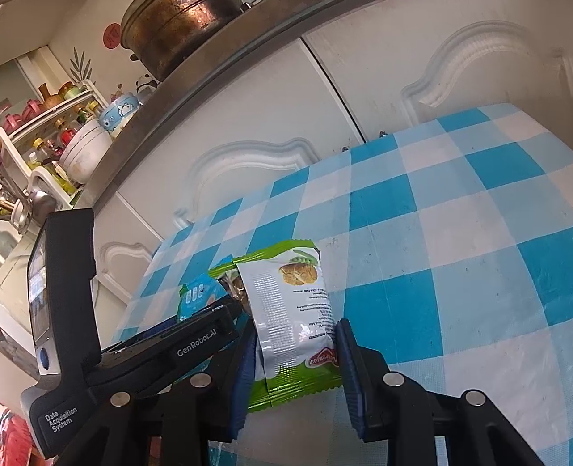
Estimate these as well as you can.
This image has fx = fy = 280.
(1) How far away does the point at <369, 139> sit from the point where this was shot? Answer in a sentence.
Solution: Seen from the camera, the point at <369, 139> lies at a depth of 32.3 cm.
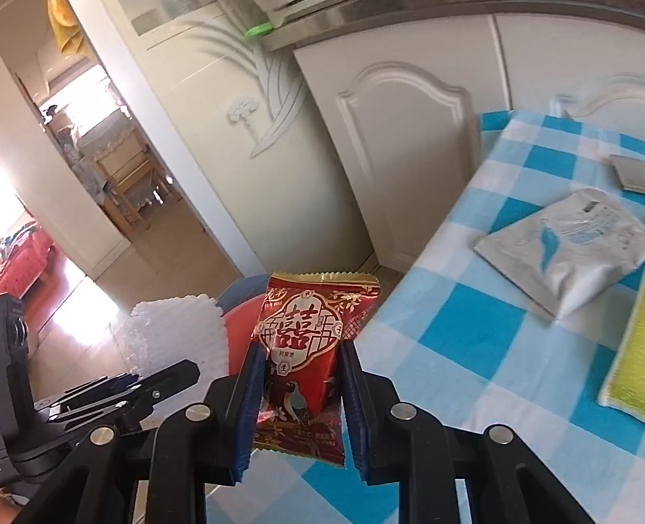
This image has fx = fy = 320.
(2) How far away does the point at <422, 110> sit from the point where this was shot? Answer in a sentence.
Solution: Seen from the camera, the point at <422, 110> lies at a depth of 47.9 cm.
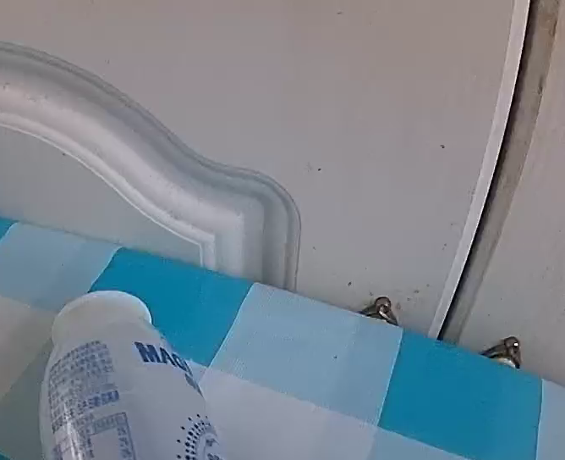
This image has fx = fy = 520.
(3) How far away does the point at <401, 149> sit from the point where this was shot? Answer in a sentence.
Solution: Seen from the camera, the point at <401, 149> lies at a depth of 15.8 cm.
